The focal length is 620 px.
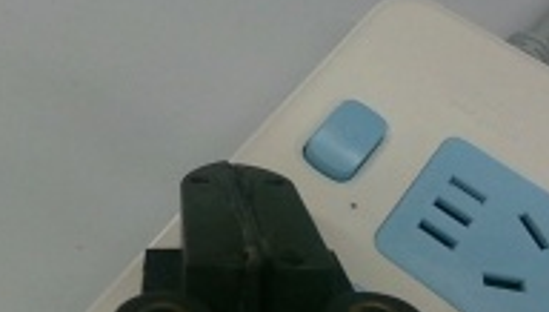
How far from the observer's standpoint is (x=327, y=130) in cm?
13.0

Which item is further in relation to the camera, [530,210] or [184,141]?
[184,141]

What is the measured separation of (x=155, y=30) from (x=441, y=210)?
0.10 m

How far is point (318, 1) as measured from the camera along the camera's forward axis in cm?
19.5

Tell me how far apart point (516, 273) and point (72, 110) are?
110 millimetres

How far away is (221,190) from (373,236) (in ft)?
0.13

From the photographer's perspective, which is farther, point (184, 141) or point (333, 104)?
point (184, 141)

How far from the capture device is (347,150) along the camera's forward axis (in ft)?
0.42

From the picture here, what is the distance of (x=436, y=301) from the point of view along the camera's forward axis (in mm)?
116

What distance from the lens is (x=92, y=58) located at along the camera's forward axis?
0.555 ft

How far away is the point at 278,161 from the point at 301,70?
59mm

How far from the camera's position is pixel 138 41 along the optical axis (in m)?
0.17

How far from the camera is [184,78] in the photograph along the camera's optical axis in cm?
17.1

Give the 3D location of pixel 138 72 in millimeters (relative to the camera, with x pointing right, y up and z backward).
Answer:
(-38, 23, -169)

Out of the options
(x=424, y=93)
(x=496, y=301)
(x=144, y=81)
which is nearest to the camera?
(x=496, y=301)

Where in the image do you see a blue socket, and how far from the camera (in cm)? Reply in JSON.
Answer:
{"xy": [487, 241], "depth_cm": 12.5}

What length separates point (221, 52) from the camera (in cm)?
17.8

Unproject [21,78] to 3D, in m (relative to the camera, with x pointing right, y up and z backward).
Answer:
(-0.069, 0.021, -0.161)
